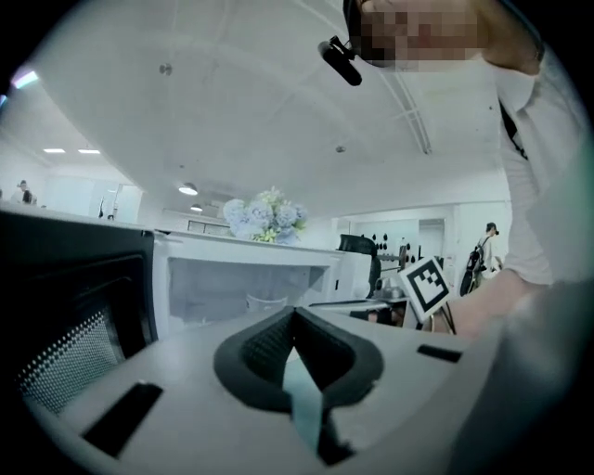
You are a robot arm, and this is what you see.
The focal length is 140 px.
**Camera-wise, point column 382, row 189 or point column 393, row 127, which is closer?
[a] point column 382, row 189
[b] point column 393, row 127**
b

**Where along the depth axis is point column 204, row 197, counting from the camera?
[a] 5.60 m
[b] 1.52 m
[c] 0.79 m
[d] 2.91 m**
a

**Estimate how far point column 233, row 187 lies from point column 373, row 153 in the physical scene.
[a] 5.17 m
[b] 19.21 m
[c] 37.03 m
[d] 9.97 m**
a

